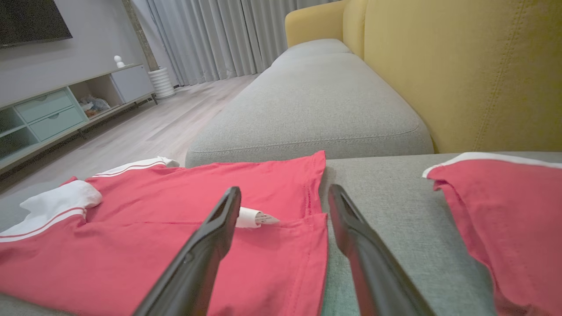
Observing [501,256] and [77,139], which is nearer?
[501,256]

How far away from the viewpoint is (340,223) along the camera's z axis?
88 millimetres

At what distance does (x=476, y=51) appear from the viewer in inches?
12.32

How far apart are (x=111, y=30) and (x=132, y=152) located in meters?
2.051

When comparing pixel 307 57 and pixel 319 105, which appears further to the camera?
pixel 307 57

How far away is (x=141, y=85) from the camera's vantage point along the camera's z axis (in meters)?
2.474

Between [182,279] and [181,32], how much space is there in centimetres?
407.2

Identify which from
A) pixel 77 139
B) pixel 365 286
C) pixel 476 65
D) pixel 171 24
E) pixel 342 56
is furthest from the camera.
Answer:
pixel 171 24

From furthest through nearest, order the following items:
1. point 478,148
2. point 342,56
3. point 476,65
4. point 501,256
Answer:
point 342,56 > point 478,148 > point 476,65 > point 501,256

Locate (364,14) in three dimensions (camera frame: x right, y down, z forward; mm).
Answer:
(458, -888, 1169)

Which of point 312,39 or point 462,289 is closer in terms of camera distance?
point 462,289

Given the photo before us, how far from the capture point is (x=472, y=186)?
0.455 feet

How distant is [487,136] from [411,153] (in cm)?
11.1

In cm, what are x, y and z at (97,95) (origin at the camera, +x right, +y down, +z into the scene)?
(-196.1, -86.2, 224.7)

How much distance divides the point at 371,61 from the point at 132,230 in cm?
115.3

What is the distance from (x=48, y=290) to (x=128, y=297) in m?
0.082

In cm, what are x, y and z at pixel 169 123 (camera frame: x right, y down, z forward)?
(-98.9, -46.2, 190.8)

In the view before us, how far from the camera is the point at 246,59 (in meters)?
3.284

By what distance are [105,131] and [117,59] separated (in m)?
0.920

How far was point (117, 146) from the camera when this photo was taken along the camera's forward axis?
5.501ft

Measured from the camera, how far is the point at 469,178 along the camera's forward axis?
146 millimetres

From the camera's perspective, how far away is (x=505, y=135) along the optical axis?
0.318m

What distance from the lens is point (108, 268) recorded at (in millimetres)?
175
